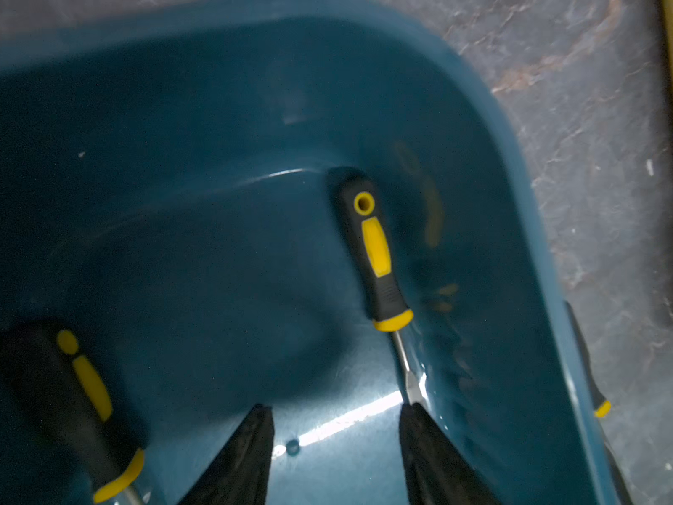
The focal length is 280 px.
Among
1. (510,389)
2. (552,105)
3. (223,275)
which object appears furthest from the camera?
(552,105)

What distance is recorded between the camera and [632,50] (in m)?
0.16

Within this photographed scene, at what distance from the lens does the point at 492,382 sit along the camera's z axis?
10.0 centimetres

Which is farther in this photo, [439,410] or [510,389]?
[439,410]

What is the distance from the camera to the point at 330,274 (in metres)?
0.12

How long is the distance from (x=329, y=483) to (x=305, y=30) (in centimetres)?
15.4

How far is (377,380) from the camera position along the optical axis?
4.98 inches

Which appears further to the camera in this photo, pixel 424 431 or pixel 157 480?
pixel 157 480

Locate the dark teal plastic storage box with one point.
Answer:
(498, 227)

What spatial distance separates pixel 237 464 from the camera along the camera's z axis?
66mm

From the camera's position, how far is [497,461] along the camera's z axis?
11.1 centimetres

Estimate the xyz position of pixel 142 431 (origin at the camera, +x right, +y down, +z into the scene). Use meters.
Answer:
(-0.074, 0.064, 0.107)

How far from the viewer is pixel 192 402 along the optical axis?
0.365 ft

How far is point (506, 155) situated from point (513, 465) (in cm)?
10.4

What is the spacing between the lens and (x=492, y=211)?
0.08m

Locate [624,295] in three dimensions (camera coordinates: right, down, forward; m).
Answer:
(0.162, 0.023, 0.159)

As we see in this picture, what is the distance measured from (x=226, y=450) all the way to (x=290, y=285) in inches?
2.33

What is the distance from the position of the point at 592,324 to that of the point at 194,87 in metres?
0.21
